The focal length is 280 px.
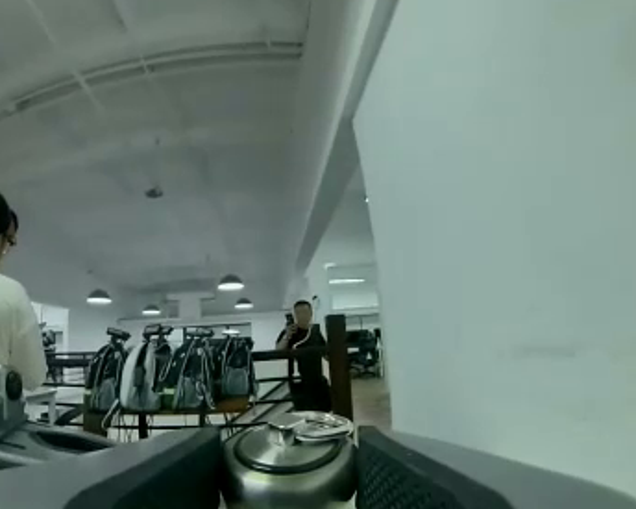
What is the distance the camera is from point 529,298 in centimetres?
44.9

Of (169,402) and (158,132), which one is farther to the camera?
(158,132)

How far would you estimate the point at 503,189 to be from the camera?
507mm

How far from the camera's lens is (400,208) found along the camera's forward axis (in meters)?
0.942

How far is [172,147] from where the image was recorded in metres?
3.166

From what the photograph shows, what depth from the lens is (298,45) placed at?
2.059 metres

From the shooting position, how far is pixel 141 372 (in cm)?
129.8

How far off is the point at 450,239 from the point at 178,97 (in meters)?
2.947

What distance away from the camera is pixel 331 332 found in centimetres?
222.0

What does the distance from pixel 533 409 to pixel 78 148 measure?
433.6 centimetres

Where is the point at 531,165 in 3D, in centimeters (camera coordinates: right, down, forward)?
(37.5, -16.4, 43.5)

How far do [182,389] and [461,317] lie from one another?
4.619ft

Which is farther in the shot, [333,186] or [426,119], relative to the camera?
[333,186]

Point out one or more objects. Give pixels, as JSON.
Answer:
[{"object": "rounded steel lid", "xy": [289, 448]}]

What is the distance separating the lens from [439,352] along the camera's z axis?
0.727m

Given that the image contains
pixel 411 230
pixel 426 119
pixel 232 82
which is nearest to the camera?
pixel 426 119

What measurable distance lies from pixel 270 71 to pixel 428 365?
2.749 meters

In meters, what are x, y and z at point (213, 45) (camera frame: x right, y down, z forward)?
(-0.779, -1.700, 1.918)
